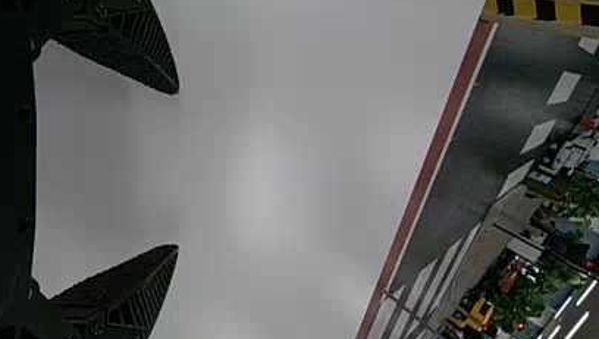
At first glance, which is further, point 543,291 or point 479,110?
point 543,291

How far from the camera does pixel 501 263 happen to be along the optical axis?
10.17 metres

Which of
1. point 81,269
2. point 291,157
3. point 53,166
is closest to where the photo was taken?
point 53,166

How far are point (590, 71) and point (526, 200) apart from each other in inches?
127.65

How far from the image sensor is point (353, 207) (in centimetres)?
44.3

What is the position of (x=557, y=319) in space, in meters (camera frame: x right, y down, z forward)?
(8.067, 4.692, 9.788)

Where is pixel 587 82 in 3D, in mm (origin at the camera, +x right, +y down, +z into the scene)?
(6762, -2035, 7311)

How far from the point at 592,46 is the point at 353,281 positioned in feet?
25.49

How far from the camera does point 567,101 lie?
264.09 inches

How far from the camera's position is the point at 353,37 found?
296 millimetres

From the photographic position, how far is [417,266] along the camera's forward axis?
4228 millimetres

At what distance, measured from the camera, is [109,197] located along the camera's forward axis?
0.21 m

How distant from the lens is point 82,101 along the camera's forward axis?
178mm

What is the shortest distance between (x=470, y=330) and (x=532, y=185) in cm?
420.5

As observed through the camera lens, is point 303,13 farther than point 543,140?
No

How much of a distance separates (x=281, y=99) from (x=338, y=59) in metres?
0.07

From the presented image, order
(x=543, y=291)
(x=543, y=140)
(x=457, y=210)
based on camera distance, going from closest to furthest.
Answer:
(x=457, y=210), (x=543, y=140), (x=543, y=291)

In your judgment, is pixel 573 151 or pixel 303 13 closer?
pixel 303 13

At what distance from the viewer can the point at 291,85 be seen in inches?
10.73

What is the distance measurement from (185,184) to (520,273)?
1263.5 cm

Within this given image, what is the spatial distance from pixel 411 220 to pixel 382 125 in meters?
3.05

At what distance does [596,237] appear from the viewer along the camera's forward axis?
9.49 meters

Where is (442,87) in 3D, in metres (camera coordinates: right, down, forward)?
(0.210, -0.121, 0.462)
